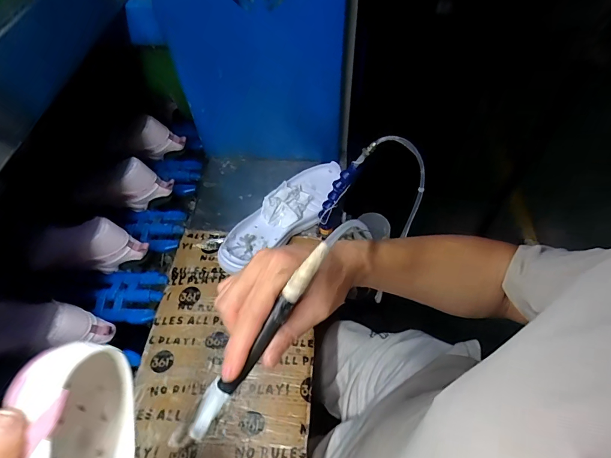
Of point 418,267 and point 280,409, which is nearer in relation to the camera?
point 418,267

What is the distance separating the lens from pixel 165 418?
505mm

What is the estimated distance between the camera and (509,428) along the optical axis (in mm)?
200

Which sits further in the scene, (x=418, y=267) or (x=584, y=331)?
(x=418, y=267)

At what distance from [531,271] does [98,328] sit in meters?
0.582

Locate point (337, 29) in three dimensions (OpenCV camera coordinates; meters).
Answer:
(0.051, -0.312, 0.580)

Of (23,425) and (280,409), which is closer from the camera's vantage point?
(23,425)

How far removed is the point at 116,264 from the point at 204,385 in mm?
278

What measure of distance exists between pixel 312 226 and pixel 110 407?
432 millimetres

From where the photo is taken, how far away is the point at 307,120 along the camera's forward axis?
2.448 feet

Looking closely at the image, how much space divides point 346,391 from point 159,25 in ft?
2.157

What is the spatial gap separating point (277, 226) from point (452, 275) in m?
0.354

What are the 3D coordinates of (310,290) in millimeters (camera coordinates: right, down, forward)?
(4, 49, 295)

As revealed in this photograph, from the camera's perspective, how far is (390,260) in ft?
1.157

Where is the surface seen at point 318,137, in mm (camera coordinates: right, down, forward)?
(27, -191, 776)

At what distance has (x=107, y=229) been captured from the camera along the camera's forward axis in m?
0.623

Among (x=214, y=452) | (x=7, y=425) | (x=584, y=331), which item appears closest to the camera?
(x=584, y=331)

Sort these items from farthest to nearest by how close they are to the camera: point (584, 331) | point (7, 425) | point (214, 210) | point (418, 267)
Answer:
point (214, 210)
point (418, 267)
point (7, 425)
point (584, 331)

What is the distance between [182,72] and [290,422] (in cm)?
58.5

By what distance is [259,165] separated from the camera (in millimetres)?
786

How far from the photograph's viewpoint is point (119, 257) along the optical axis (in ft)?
2.132

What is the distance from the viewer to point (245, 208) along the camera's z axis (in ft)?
2.409

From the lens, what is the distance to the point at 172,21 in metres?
0.578
